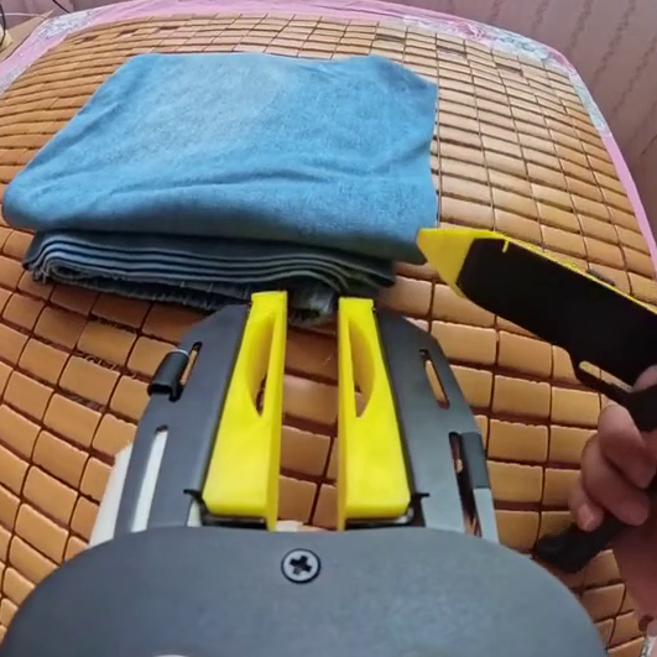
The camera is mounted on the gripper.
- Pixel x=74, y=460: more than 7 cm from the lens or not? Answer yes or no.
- yes
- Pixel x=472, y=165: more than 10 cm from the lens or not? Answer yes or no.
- yes
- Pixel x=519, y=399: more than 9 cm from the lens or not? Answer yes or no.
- yes
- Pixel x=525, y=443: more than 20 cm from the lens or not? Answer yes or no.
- no
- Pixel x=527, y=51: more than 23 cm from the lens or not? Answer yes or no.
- yes
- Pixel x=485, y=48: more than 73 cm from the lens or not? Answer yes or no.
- no
